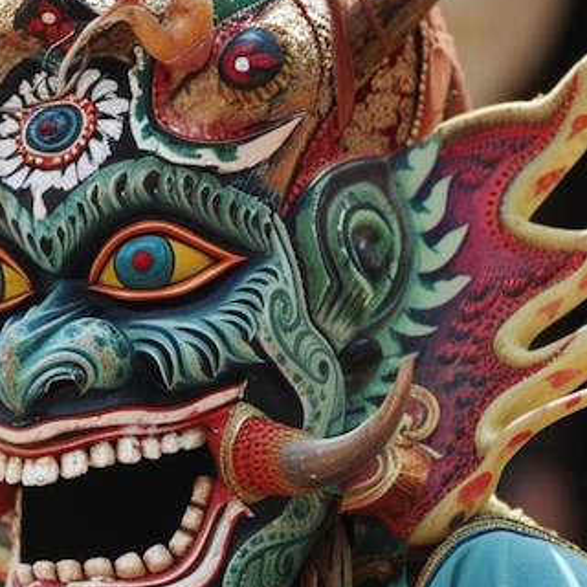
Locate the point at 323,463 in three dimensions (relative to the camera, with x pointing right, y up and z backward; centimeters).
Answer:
(3, -16, -539)

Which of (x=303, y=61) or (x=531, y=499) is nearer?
(x=303, y=61)

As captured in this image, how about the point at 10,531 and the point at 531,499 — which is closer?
the point at 10,531

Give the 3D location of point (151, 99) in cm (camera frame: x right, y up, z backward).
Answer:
(-14, 19, -560)

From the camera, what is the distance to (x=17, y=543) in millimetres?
5656

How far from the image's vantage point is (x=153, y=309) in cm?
555

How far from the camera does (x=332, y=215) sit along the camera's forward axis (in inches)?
224

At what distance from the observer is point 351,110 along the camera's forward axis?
225 inches

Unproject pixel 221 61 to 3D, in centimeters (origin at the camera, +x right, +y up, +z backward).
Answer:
(-7, 22, -556)

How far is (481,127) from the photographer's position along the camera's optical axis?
19.2ft

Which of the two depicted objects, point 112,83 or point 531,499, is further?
point 531,499

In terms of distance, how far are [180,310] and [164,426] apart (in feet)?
0.39

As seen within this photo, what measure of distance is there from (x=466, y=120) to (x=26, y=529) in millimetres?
628

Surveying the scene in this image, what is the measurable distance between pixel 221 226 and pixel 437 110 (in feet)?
1.64

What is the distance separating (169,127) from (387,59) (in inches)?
13.6

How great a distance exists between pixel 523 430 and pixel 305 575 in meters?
0.27

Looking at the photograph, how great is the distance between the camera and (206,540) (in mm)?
5525

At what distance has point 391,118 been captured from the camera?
5.88 metres

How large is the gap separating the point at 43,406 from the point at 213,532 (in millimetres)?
202

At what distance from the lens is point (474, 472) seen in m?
5.66

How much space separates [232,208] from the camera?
5.59m
